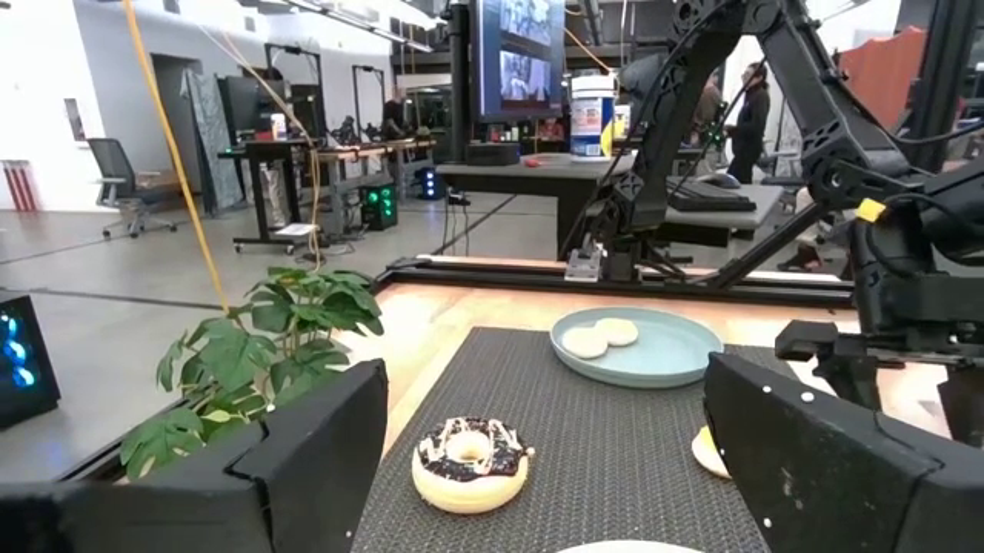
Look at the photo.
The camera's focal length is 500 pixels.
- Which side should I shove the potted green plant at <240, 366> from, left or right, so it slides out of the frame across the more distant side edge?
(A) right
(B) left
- (B) left
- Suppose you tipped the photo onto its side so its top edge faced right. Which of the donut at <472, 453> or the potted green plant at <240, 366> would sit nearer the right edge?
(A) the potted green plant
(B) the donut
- (A) the potted green plant
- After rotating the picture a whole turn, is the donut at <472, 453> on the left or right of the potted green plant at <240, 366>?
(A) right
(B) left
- (A) right
